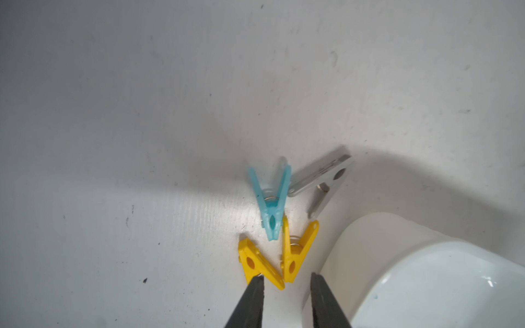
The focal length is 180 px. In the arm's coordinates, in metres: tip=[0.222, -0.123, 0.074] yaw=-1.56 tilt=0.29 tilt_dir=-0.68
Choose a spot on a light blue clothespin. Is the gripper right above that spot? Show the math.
Light blue clothespin: pixel (270, 205)
Going straight down, the gripper lands at: (261, 224)
Offset right in the image: about 0.008 m
Offset up in the image: about 0.014 m
Image right, in the arm's axes = (cos(yaw), sin(yaw)) = (cos(-1.56), sin(-1.56)) = (0.011, -1.000)
Image up, in the arm's axes = (-sin(yaw), cos(yaw)) = (1.000, 0.011)
Move = offset right * image right + offset up * image up = 0.008 * (0.011, -1.000) + 0.014 * (1.000, 0.011) = (0.014, -0.008) m
New position = tip + move = (0.222, -0.123) + (0.014, -0.008) = (0.236, -0.131) m
Distance to move = sqrt(0.014^2 + (-0.008)^2) = 0.016 m
Lined up (within 0.02 m)? 0.016 < 0.02, so yes
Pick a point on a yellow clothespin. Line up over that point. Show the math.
Yellow clothespin: pixel (256, 264)
Going straight down, the gripper lands at: (261, 224)
Offset right in the image: about -0.004 m
Offset up in the image: about -0.035 m
Image right, in the arm's axes = (cos(yaw), sin(yaw)) = (cos(-1.56), sin(-1.56)) = (0.011, -1.000)
Image up, in the arm's axes = (-sin(yaw), cos(yaw)) = (1.000, 0.011)
Move = offset right * image right + offset up * image up = -0.004 * (0.011, -1.000) + (-0.035) * (1.000, 0.011) = (-0.035, 0.004) m
New position = tip + move = (0.222, -0.123) + (-0.035, 0.004) = (0.187, -0.119) m
Distance to move = sqrt((-0.035)^2 + 0.004^2) = 0.035 m
Already lined up (within 0.02 m)? 0.035 >= 0.02, so no
